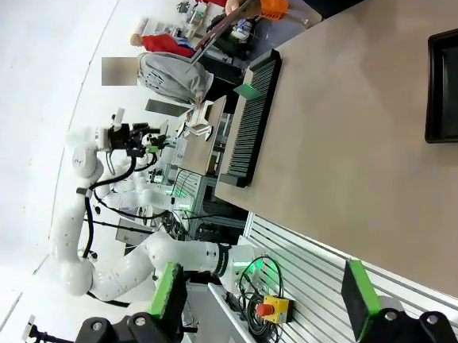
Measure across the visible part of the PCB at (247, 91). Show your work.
Real size ≈ 7.5 cm
Edge pixels: (239, 85), (256, 98)
Size in pixels = √((256 − 239)² + (98 − 85)²) = 21 px
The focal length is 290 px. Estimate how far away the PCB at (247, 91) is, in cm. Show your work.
Depth = focal length × real size ÷ size in pixels = 290 × 7.5 ÷ 21 = 103.6 cm
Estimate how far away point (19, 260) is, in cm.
350.7
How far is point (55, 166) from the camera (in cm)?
409.2
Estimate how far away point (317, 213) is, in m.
0.591
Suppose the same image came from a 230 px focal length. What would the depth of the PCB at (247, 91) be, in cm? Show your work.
Depth = focal length × real size ÷ size in pixels = 230 × 7.5 ÷ 21 = 82.1 cm
